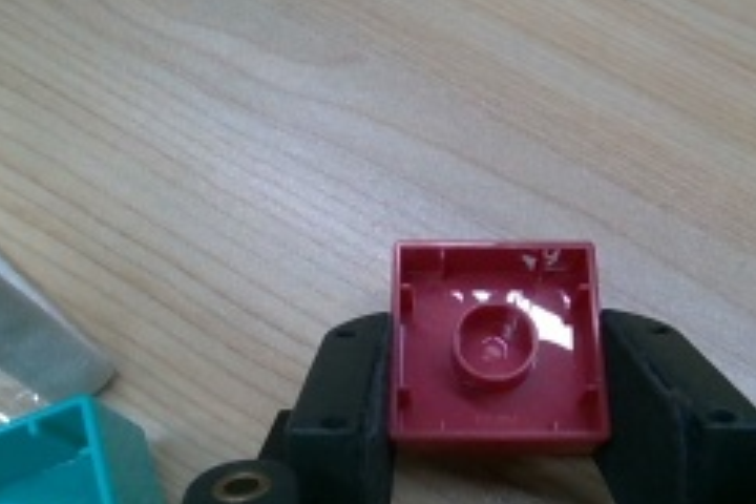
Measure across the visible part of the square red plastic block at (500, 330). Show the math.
Actual size ≈ 2.7 cm
Opposite edges: (500, 244), (500, 452)
Size in pixels = 452 - 244 = 208 px
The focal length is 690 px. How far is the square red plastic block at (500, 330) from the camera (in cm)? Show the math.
Depth = focal length · actual size / size in pixels = 690 · 2.7 / 208 = 9.0 cm
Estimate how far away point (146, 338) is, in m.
0.12
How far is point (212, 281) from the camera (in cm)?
12.1
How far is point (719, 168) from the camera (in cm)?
13.0
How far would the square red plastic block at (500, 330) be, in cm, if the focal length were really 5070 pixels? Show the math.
Depth = focal length · actual size / size in pixels = 5070 · 2.7 / 208 = 65.8 cm
